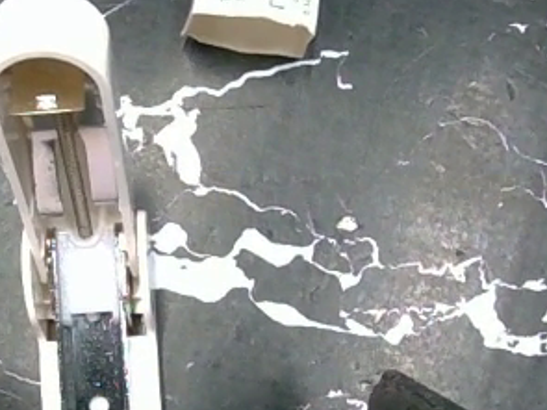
Give me the depth of the spot at (533, 45). Roughly is fine.

215 mm

Give me the depth of the spot at (408, 206). Roughly is fine.

203 mm

Give me the depth of the spot at (423, 223). Roughly is fine.

202 mm

Give me the depth of the spot at (175, 403). Roughly is fine.

186 mm

Give me the depth of the spot at (299, 375). Roughly is fine.

191 mm

Give me the depth of the spot at (214, 151). Roughly is fine.

201 mm

what is distance of the spot at (436, 140) to the camera
Roughly is fine.

207 mm

